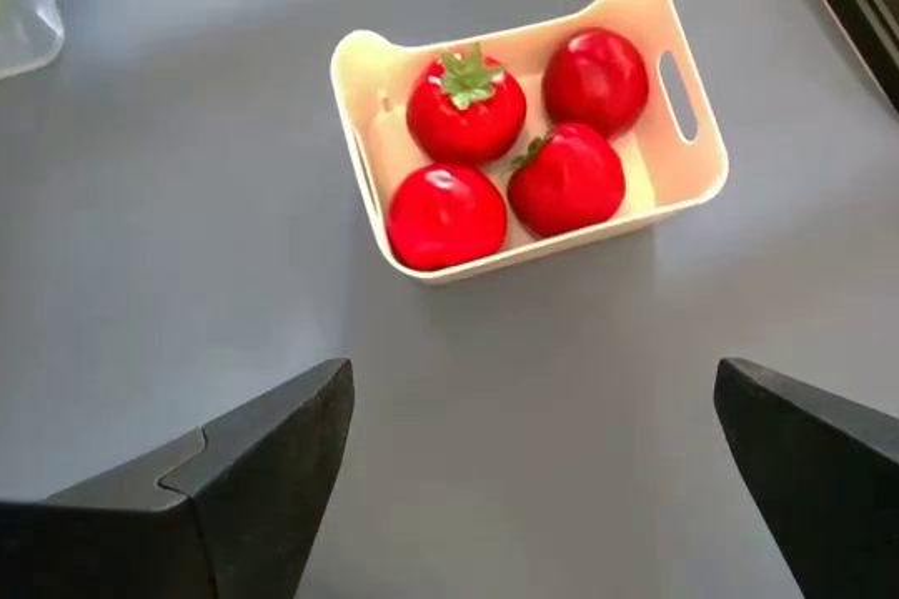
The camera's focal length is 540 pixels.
1. I need the offset from my fingertips to the red tomato at (596, 72) along my own left/right, up/down and forward/back axes.
1: left: 4.7 centimetres, down: 7.0 centimetres, forward: 25.0 centimetres
2: right: 4.7 centimetres, up: 7.0 centimetres, forward: 25.0 centimetres
3: right: 4.7 centimetres, down: 7.0 centimetres, forward: 25.0 centimetres
4: left: 4.7 centimetres, up: 7.0 centimetres, forward: 25.0 centimetres
2
